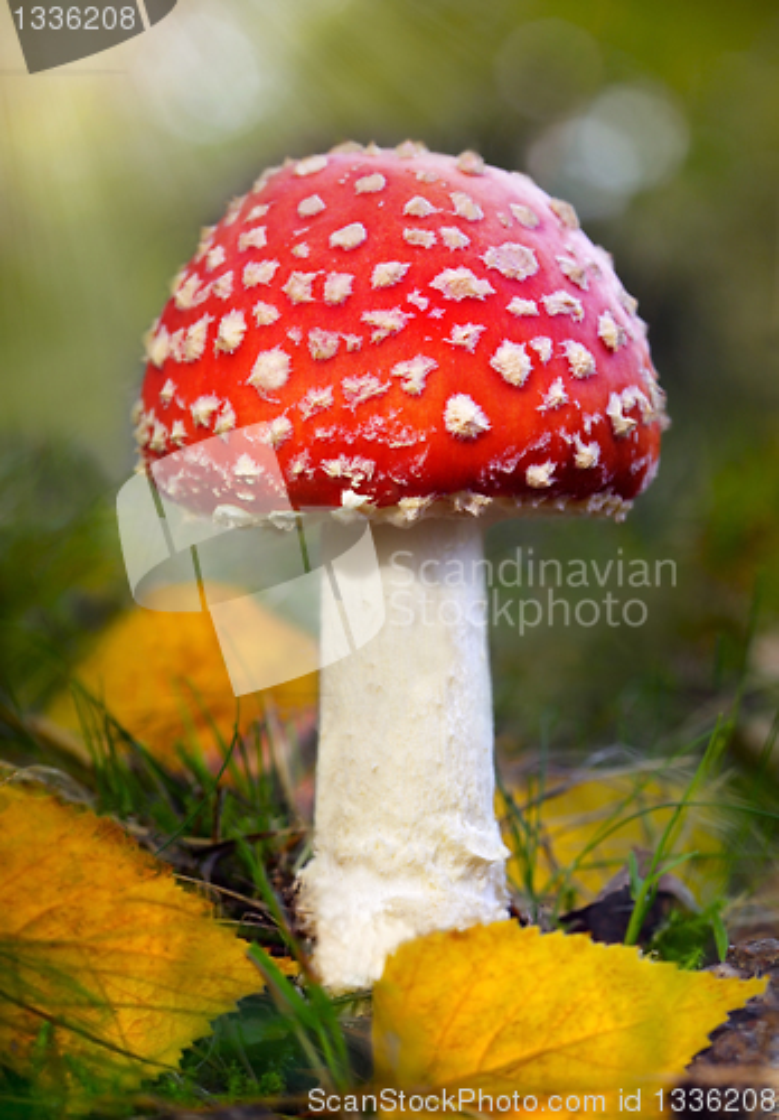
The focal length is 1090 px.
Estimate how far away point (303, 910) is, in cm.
15.9
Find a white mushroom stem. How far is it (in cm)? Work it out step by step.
Position in the image: (408, 762)
Edge pixels: (372, 982), (439, 520)
Size in the image = √((439 − 372)² + (982 − 520)²) = 467 px
True size ≈ 6.8 cm
Distance = focal length × true size / size in the image = 1090 × 6.8 / 467 = 15.9 cm
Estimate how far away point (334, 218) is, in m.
0.144
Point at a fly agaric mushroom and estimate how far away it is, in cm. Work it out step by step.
Position in the image: (413, 440)
Edge pixels: (379, 971), (406, 144)
Size in the image = √((406 − 379)² + (971 − 144)²) = 827 px
True size ≈ 10.9 cm
Distance = focal length × true size / size in the image = 1090 × 10.9 / 827 = 14.4 cm
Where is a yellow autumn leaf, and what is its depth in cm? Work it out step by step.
Position in the image: (184, 677)
Edge pixels: (54, 697), (310, 661)
Size in the image = √((310 − 54)² + (697 − 661)²) = 259 px
True size ≈ 5.1 cm
Distance = focal length × true size / size in the image = 1090 × 5.1 / 259 = 21.5 cm
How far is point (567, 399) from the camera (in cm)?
13.9
